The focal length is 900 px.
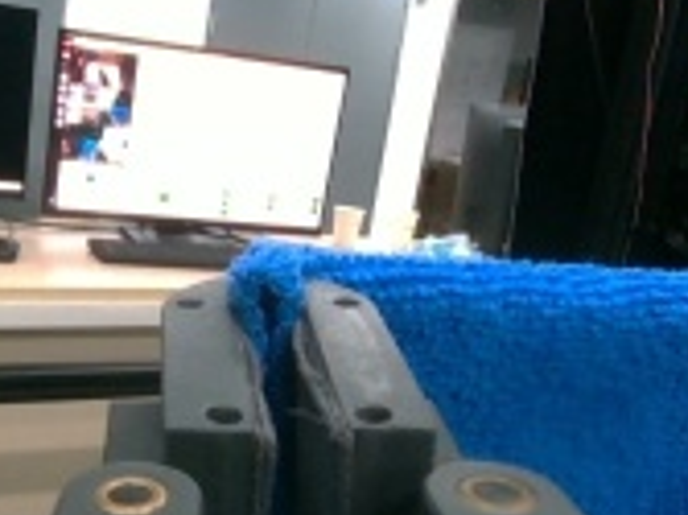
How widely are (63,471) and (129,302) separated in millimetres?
313

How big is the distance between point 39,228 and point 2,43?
13.83 inches

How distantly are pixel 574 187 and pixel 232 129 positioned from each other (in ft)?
2.13

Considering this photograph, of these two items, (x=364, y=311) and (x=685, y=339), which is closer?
(x=364, y=311)

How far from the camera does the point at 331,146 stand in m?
1.91

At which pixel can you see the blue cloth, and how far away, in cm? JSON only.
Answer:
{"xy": [611, 447], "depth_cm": 17.2}

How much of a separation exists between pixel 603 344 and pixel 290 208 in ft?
5.71

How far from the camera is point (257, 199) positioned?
72.88 inches

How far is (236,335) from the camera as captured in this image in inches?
3.99

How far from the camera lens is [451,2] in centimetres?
528.7

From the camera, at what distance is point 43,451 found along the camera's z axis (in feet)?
4.54

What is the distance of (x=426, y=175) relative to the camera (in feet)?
17.91

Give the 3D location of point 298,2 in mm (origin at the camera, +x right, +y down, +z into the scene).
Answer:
(-253, -1305, 4691)

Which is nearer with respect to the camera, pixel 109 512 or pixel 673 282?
pixel 109 512

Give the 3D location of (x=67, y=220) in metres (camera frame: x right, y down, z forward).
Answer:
(-0.534, -0.073, 1.675)

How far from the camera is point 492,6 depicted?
552.7 centimetres

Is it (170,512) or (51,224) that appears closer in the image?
(170,512)

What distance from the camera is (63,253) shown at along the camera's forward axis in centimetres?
152.4
